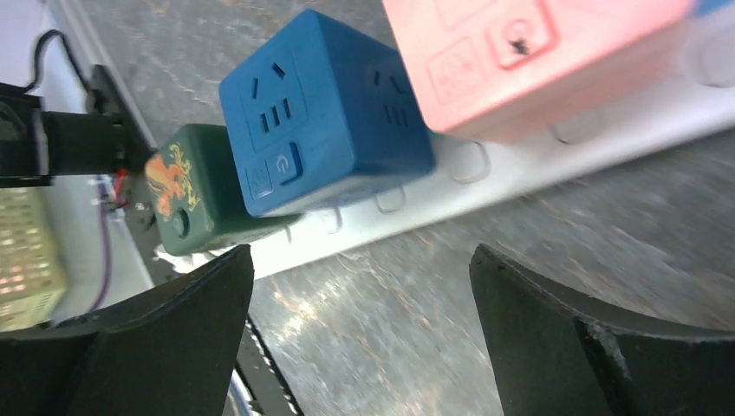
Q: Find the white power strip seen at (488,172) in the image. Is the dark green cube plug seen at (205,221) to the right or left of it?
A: left
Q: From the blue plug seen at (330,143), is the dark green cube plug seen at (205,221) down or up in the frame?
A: down
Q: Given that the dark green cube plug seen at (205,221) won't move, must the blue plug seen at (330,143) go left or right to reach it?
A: left
